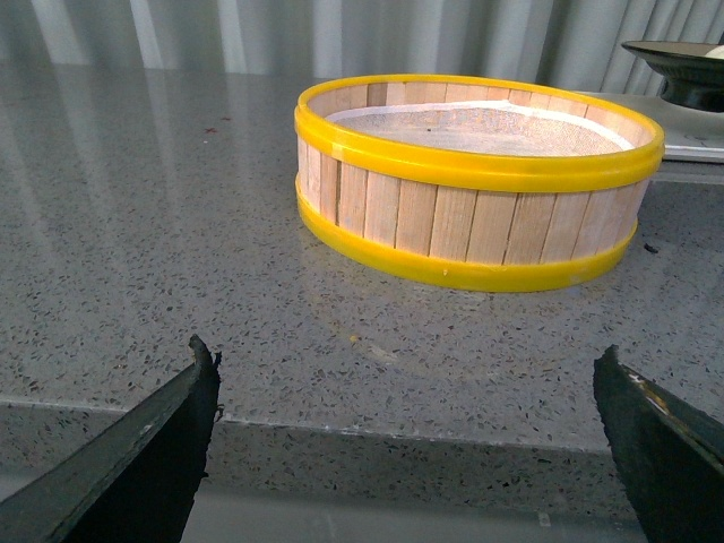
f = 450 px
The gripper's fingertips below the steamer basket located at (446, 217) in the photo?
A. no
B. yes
B.
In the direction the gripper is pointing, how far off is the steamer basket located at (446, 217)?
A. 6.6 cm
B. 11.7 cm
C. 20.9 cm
B.
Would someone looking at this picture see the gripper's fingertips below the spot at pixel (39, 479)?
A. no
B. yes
A.
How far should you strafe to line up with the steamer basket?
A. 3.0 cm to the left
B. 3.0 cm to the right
B.
